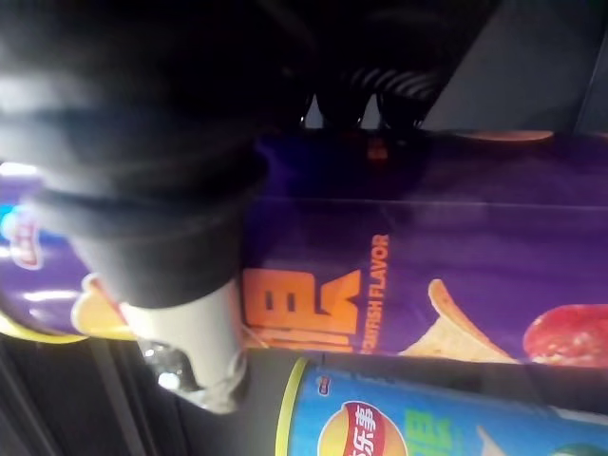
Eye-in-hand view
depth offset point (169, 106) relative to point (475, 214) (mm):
-25
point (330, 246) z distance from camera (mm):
70
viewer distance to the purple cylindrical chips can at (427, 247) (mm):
70
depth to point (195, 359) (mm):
69
